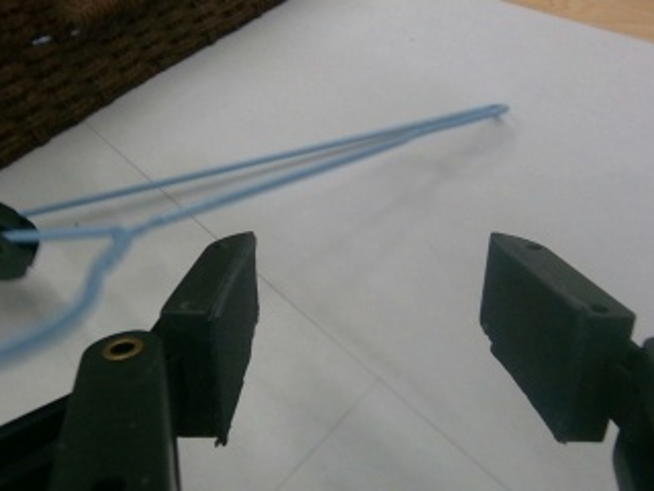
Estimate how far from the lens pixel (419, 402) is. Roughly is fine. 18 cm
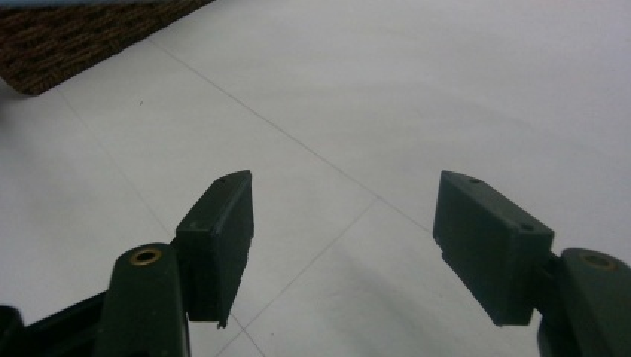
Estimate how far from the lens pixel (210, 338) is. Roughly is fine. 14 cm
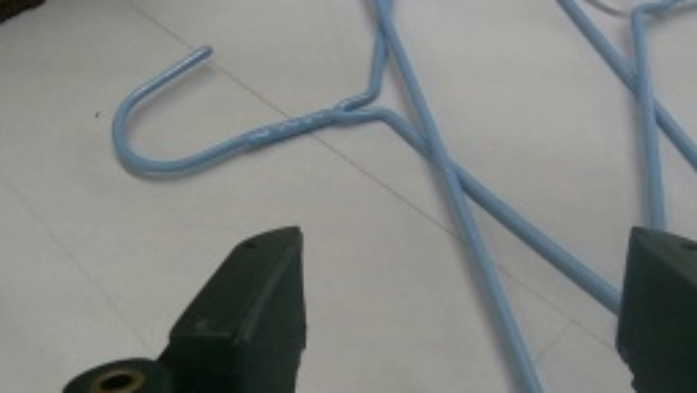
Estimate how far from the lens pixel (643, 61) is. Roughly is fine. 23 cm
